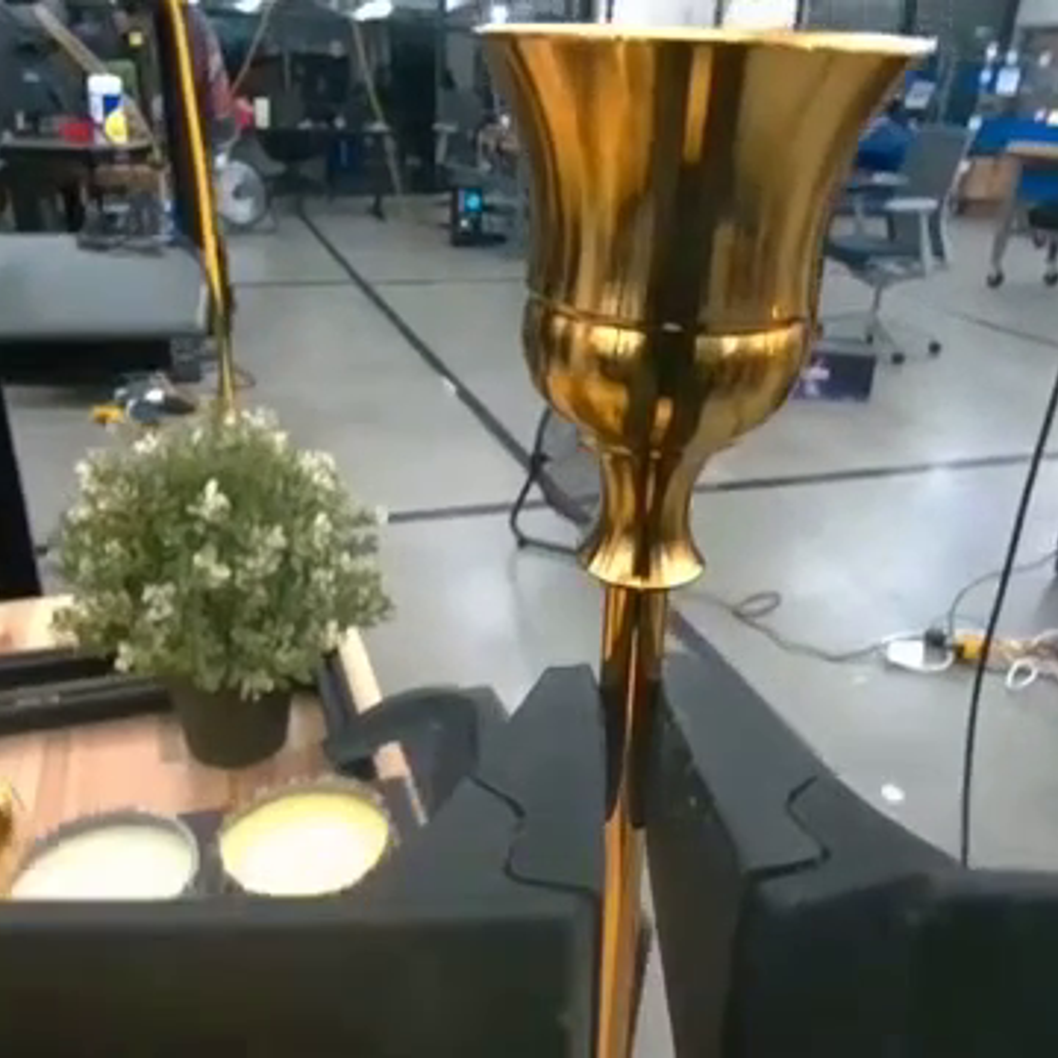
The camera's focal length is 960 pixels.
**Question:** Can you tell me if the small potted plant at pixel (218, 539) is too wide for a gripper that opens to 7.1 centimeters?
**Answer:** Yes

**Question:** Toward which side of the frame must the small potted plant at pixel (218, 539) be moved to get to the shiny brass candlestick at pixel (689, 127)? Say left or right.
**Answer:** Right

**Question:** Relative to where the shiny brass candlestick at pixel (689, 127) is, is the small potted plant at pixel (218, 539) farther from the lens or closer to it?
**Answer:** Farther

